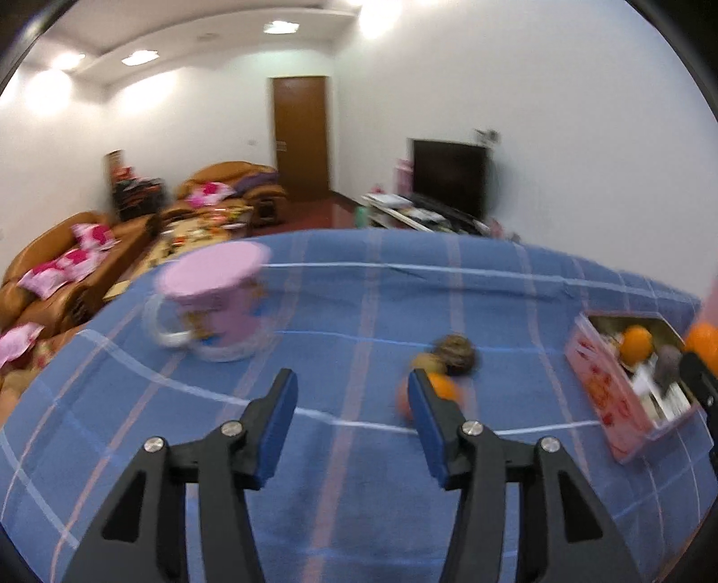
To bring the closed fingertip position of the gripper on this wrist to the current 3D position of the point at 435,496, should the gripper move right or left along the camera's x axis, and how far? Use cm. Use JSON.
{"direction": "right", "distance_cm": 5.0}

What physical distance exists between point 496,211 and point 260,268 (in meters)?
1.617

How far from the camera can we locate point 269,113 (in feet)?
10.276

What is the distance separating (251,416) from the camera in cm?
8.2

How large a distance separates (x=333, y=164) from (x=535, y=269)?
4258mm

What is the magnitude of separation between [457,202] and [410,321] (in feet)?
5.085

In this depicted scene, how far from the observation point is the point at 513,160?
3.823 ft

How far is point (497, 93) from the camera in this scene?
1053mm

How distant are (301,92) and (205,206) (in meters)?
2.277

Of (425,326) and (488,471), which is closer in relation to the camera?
(488,471)

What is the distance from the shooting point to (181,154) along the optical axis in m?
2.929

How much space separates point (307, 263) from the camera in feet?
1.023

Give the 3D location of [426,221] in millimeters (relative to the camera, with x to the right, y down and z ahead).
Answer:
(469, -531, 1616)

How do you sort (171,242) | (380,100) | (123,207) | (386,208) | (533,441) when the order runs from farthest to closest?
1. (123,207)
2. (380,100)
3. (386,208)
4. (171,242)
5. (533,441)

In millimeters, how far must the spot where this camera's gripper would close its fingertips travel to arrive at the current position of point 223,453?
77

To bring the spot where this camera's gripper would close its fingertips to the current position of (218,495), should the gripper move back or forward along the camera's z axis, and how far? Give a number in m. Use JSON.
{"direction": "back", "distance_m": 0.084}

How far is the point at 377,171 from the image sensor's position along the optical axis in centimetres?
274.3

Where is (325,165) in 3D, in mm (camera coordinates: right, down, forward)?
(-392, -2199, 3861)

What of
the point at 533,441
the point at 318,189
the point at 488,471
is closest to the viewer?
the point at 488,471

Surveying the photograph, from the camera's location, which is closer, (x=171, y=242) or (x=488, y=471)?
(x=488, y=471)

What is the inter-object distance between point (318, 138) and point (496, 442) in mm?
4413

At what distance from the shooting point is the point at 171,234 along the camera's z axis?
1.390 metres

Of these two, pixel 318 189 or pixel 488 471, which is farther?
pixel 318 189

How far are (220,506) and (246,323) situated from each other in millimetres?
190

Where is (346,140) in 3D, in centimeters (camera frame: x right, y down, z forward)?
(-5.8, -230.8, 330.9)

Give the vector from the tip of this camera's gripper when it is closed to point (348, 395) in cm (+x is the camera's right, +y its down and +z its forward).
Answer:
(-0.1, 3.1, 6.6)

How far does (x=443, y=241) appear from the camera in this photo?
29.5cm
